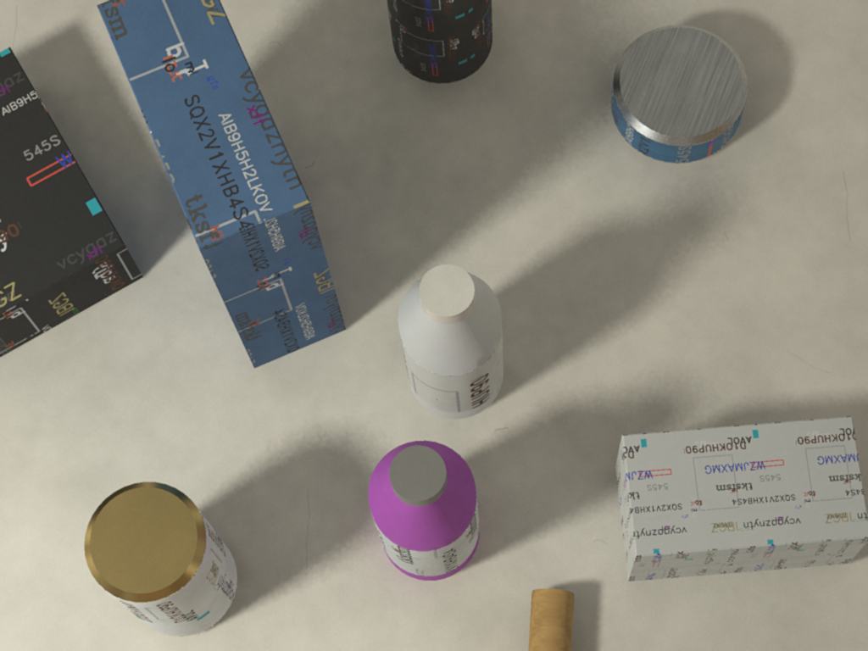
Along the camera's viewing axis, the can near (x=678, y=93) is 111.8 cm out.
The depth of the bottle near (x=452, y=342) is 97.9 cm.
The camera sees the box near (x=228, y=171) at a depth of 92.6 cm.
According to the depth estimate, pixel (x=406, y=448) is 93.7 cm from the camera.
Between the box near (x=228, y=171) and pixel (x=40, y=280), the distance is 20.2 cm.
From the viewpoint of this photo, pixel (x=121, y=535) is 95.2 cm away.
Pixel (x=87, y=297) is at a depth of 111.2 cm.
